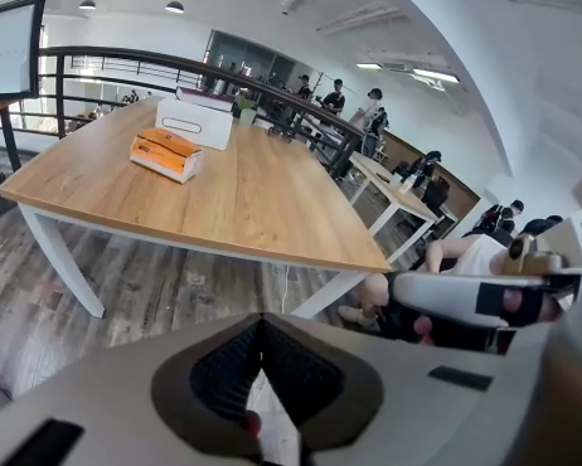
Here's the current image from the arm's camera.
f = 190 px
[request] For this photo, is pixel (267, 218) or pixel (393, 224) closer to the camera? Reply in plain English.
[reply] It looks like pixel (267, 218) is nearer.
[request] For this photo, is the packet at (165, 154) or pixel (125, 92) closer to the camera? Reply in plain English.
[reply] It looks like the packet at (165, 154) is nearer.
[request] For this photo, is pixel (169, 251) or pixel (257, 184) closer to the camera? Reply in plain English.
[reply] It looks like pixel (257, 184) is nearer.
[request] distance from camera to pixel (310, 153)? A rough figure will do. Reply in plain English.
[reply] 105 cm from the camera.
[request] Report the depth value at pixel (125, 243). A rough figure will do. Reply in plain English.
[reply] 87 cm.
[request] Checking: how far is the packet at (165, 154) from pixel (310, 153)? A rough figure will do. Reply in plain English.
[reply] Around 85 cm, point to point.
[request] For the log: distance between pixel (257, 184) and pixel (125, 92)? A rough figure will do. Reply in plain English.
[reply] My estimate is 553 cm.
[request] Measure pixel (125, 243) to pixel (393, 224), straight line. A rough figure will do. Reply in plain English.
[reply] I'd say 369 cm.
